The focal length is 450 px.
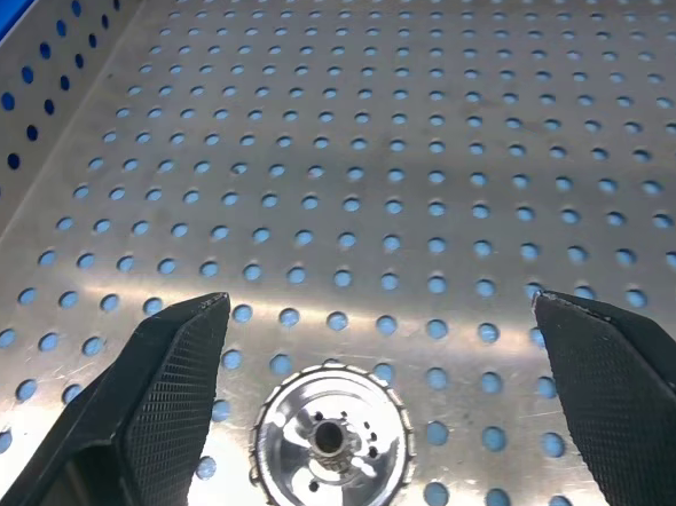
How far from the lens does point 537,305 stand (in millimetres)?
104

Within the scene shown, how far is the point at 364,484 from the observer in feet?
0.512

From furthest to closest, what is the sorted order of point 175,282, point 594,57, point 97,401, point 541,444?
point 594,57 > point 175,282 > point 541,444 > point 97,401

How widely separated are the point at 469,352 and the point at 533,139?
13.1 cm

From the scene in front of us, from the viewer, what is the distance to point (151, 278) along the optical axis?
21.3cm

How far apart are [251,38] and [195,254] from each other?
0.169m

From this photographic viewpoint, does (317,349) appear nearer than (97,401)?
No

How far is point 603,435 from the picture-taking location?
0.077 m

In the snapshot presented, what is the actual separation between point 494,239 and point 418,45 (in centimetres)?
15.0

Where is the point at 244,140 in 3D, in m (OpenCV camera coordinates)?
(-0.054, -0.066, 0.262)

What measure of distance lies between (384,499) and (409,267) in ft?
0.323

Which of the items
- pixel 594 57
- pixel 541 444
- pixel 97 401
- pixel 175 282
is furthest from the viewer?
pixel 594 57

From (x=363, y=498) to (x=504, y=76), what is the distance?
9.81 inches

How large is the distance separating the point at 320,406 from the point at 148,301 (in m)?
0.097

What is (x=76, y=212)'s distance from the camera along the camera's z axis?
0.767 feet

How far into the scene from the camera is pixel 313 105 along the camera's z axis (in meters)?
0.270

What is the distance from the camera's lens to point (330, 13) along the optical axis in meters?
0.312

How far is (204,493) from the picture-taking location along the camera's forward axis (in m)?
0.166

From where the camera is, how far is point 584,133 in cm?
24.9

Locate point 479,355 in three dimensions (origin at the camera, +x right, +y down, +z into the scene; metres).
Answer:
(0.059, 0.043, 0.189)

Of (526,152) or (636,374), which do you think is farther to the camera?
(526,152)

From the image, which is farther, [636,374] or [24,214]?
[24,214]

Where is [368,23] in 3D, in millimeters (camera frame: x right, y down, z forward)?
(20, -155, 304)
